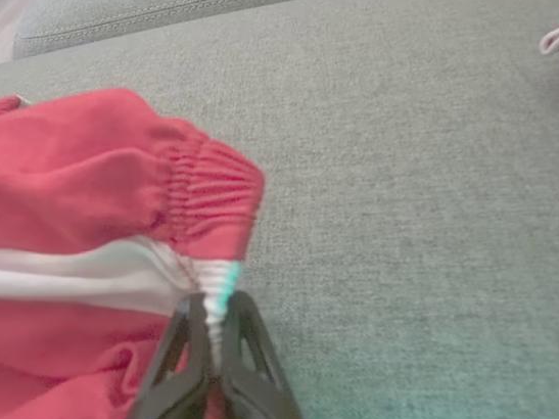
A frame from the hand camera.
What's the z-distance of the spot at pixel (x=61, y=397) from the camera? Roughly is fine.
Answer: around 96 mm
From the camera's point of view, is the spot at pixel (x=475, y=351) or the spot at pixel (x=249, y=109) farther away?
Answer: the spot at pixel (x=249, y=109)
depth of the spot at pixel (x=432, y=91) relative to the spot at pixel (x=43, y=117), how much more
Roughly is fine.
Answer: around 89 mm
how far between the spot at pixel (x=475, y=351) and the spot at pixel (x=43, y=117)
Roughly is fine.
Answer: around 110 mm
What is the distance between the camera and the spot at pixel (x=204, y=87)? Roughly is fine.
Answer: around 228 mm
